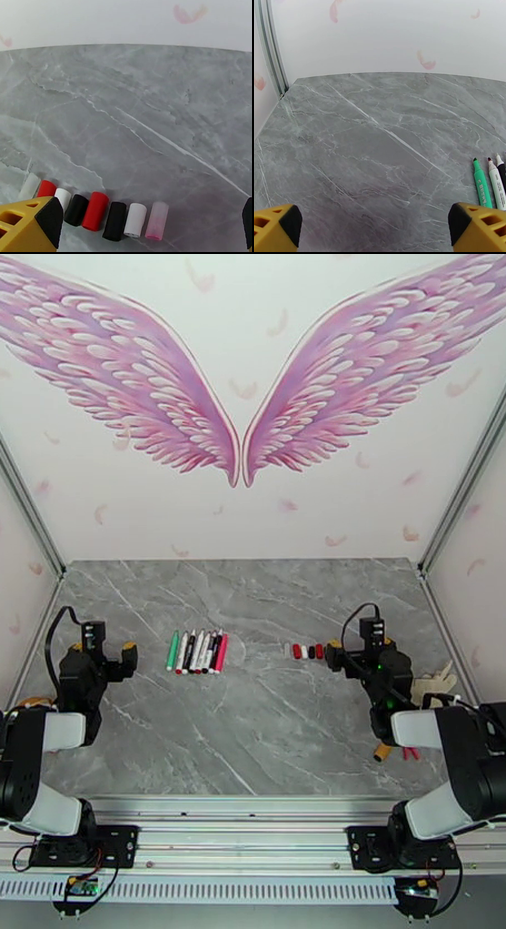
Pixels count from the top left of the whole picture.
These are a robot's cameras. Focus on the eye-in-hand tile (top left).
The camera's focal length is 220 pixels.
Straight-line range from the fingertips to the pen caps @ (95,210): 4.4 in.
